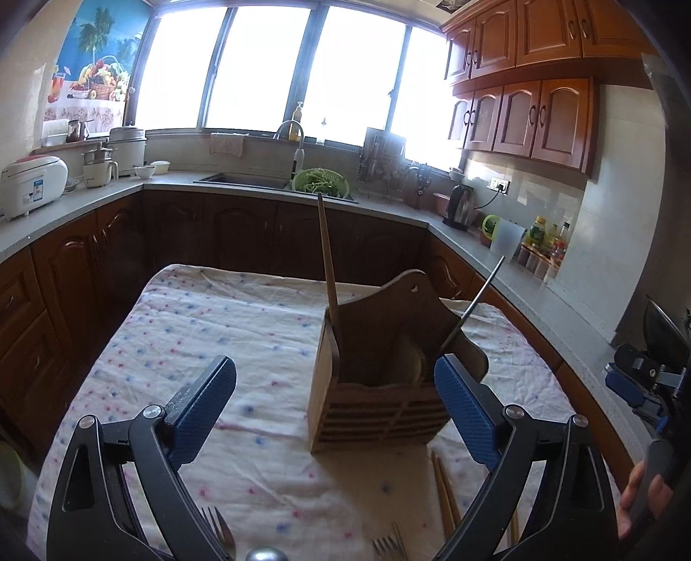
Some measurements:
Say the depth of point <397, 416>. I need it in cm. Number only.
21.4
Going by depth from the camera, is point <543, 399> the nearer one relative to point <220, 162>?
yes
Determine the additional camera distance of point <330, 329> over point <477, 445>. I need it in cm. Number only.
15.1
I'd like the distance from the camera to point <354, 390>. I need it in cm. Number only.
18.6
Find the depth of point <344, 245>. I need it in cm. Number only.
124.8
how far away is point <330, 329> from point <477, 445>
I need it in cm. Number only.
15.9
